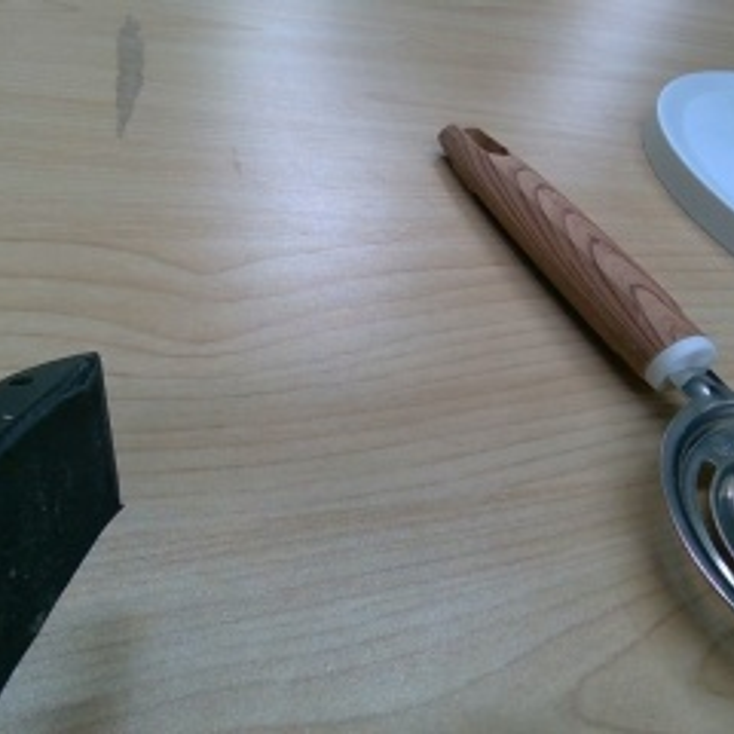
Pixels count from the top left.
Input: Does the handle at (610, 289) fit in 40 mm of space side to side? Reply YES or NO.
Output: YES
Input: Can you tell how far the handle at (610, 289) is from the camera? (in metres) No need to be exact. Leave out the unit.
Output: 0.18
